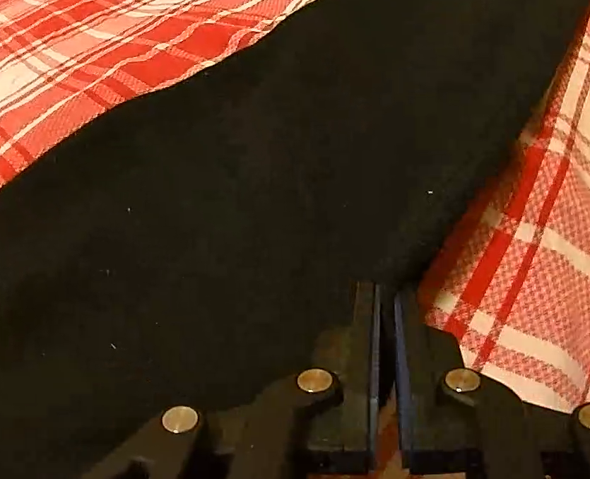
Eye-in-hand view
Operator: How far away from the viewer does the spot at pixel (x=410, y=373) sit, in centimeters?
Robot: 8.1 cm from the camera.
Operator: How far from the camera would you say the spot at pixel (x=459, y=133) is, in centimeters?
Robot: Close to 15.0 cm.
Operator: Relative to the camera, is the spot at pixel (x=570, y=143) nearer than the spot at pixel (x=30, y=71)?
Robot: yes
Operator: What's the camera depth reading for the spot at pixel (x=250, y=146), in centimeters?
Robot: The spot at pixel (x=250, y=146) sits about 16.3 cm away.
